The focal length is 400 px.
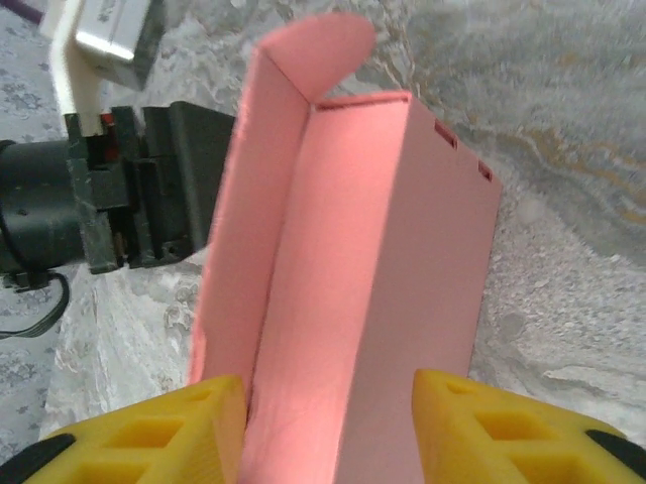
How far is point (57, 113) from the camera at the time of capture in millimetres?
597

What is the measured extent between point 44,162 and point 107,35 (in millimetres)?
58

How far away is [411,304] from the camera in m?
0.134

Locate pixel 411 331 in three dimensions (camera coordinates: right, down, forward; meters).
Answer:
(0.030, 0.031, 0.137)

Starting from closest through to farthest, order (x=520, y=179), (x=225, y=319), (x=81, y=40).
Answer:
1. (x=225, y=319)
2. (x=81, y=40)
3. (x=520, y=179)

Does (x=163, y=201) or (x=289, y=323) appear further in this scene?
(x=163, y=201)

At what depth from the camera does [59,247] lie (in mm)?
163

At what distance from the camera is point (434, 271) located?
0.478 ft

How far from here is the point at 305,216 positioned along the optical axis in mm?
130

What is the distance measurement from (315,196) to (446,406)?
0.255 feet

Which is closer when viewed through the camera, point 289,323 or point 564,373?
point 289,323

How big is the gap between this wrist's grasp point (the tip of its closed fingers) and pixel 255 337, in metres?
0.041

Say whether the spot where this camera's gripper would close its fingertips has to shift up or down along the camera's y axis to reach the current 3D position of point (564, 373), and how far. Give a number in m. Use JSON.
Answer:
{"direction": "down", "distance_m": 0.021}

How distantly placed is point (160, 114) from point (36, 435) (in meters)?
0.654

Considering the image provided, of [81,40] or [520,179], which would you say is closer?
[81,40]

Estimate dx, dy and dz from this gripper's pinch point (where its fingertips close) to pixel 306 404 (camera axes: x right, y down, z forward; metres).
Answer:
(-0.006, 0.014, 0.025)

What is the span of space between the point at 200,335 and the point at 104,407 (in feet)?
1.412

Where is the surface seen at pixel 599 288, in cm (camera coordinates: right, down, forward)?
(11.5, 1.9, 16.3)

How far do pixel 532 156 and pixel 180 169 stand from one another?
0.162 meters

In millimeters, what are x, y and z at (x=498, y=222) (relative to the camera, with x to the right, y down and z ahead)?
(86, -10, 195)

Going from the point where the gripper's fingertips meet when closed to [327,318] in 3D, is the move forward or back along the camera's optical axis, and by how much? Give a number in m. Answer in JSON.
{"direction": "forward", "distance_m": 0.027}

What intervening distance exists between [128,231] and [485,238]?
0.509ft

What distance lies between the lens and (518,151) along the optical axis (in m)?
0.194

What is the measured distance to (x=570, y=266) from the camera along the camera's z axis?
17.2cm

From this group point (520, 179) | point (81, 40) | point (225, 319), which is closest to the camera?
point (225, 319)

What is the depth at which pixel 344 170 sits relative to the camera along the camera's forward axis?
0.415 feet

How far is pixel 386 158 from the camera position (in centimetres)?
12.0
